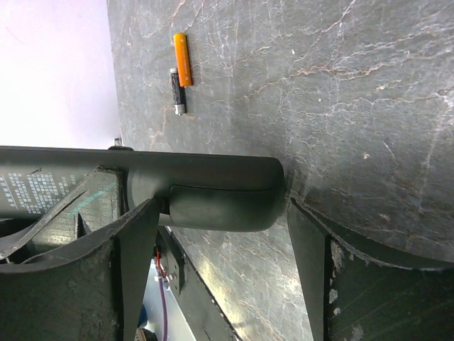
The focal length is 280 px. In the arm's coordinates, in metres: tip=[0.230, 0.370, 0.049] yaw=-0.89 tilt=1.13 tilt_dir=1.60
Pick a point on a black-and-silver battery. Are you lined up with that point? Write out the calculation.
Black-and-silver battery: pixel (179, 91)
Spot straight below the gripper: (221, 204)
Error right in the picture ≈ -0.132 m
Error up in the picture ≈ 0.056 m
Picture right, in the arm's axes = (cos(yaw), sin(yaw)) = (cos(-0.89), sin(-0.89)) = (0.629, -0.777)
Picture up, in the arm's axes = (-sin(yaw), cos(yaw)) = (0.777, 0.629)
Move = error right × picture right + error up × picture up = -0.132 × (0.629, -0.777) + 0.056 × (0.777, 0.629) = (-0.040, 0.138) m
New position = tip + move = (0.230, 0.370) + (-0.040, 0.138) = (0.190, 0.508) m
Length of the move = √((-0.040)² + 0.138²) = 0.144 m
Lined up (within 0.02 m)? 0.144 ≥ 0.02, so no
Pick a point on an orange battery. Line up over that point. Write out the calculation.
Orange battery: pixel (180, 42)
Spot straight below the gripper: (221, 204)
Error right in the picture ≈ -0.117 m
Error up in the picture ≈ 0.096 m
Picture right, in the arm's axes = (cos(yaw), sin(yaw)) = (cos(-0.89), sin(-0.89)) = (0.629, -0.777)
Picture up, in the arm's axes = (-sin(yaw), cos(yaw)) = (0.777, 0.629)
Move = error right × picture right + error up × picture up = -0.117 × (0.629, -0.777) + 0.096 × (0.777, 0.629) = (0.001, 0.151) m
New position = tip + move = (0.230, 0.370) + (0.001, 0.151) = (0.231, 0.521) m
Length of the move = √(0.001² + 0.151²) = 0.151 m
Lined up before the move (within 0.02 m)? 0.151 ≥ 0.02, so no
